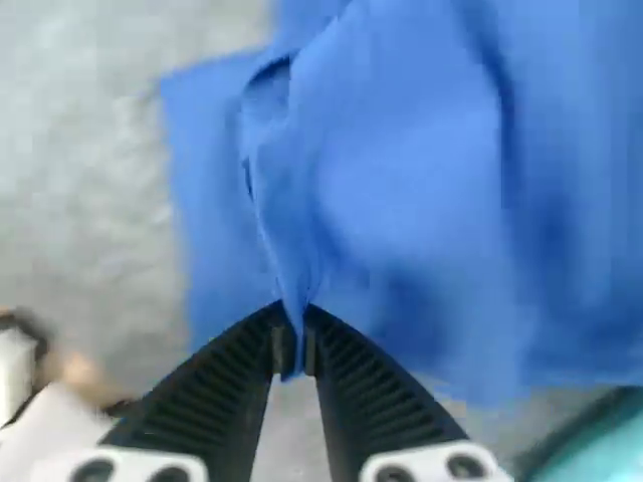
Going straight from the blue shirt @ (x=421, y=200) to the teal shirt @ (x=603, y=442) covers 11 cm.
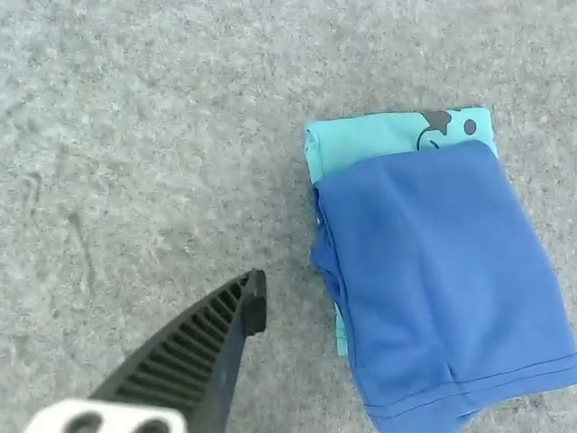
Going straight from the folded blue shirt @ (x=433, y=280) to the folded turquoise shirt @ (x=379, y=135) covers 10 cm.
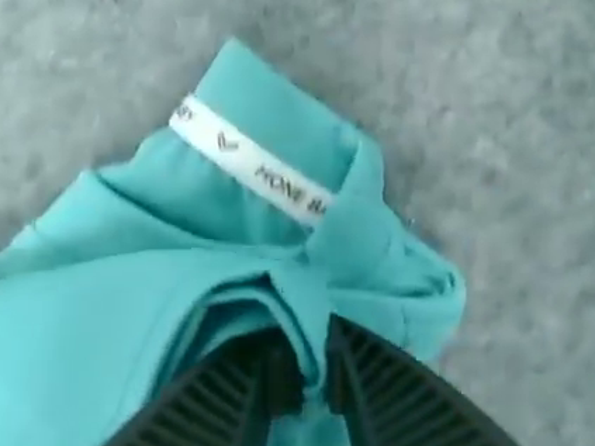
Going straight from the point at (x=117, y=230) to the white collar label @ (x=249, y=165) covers 3 cm.
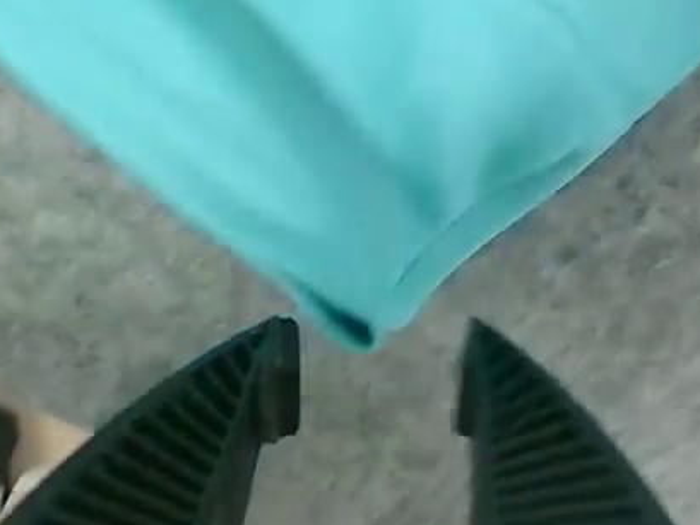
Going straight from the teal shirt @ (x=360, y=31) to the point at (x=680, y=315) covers 11 cm.
